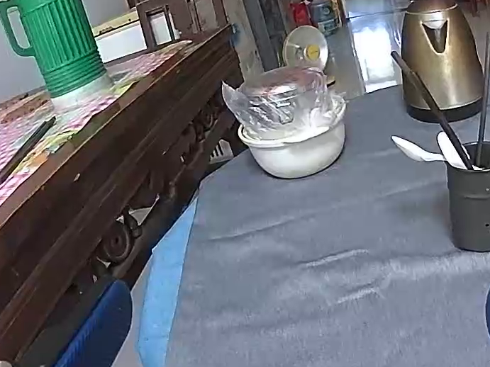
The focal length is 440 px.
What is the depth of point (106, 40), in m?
1.797
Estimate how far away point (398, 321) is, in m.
0.406
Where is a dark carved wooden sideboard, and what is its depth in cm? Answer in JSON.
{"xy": [37, 238], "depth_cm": 41.0}
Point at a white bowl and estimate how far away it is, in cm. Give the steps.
Pixel: (295, 149)
Edge pixels: (253, 154), (344, 139)
Span in the image = sqrt((344 - 253)^2 + (154 - 139)^2) = 92 px
True span ≈ 15.0 cm
Depth = focal length * true span / span in the image = 440 * 15.0 / 92 = 71.7 cm
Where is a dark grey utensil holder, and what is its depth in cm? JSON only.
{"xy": [481, 199], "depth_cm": 42.2}
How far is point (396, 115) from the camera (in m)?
0.828
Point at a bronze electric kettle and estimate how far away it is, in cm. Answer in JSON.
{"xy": [437, 57], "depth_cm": 69.9}
